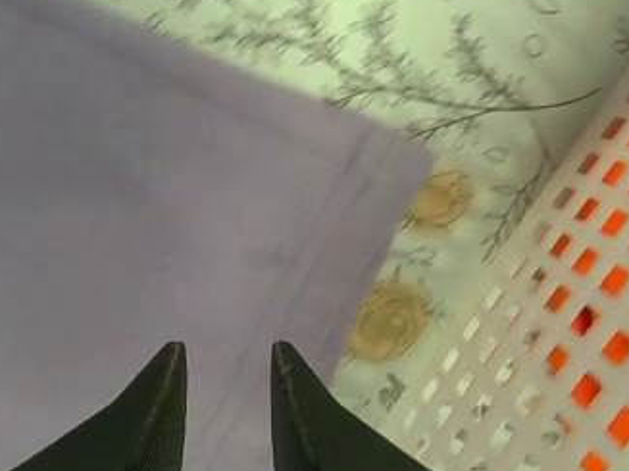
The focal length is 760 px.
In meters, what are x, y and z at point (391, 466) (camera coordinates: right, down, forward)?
(0.009, 0.026, 0.087)

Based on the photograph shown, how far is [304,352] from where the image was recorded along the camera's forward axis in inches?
8.76

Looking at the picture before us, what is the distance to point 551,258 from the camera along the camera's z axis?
19.4 cm

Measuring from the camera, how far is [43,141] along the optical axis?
173mm

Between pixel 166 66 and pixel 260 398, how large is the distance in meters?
0.101

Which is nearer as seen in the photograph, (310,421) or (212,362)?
(310,421)

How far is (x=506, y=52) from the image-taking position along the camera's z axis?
0.208 metres

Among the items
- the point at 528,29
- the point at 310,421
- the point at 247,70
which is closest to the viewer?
the point at 310,421

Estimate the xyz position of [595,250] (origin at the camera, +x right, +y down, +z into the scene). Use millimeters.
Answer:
(63, 4, 177)

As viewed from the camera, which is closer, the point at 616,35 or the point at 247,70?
the point at 247,70

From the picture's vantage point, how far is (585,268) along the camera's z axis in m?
0.177

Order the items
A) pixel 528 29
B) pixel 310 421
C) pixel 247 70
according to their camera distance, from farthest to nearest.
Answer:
1. pixel 528 29
2. pixel 247 70
3. pixel 310 421

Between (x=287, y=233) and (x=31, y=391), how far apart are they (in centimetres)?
8.1

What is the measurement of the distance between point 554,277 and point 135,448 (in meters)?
0.127

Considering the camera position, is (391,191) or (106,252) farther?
(391,191)

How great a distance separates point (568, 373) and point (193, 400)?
10.4cm

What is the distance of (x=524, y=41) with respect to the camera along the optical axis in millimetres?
209

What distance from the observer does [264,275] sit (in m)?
0.208

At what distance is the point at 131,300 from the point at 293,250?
0.046 m

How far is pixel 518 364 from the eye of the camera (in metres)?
0.182

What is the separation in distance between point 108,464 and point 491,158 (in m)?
0.161

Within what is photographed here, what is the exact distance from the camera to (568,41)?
213 millimetres

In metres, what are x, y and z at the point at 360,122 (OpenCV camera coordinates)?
(0.012, -0.029, 0.201)
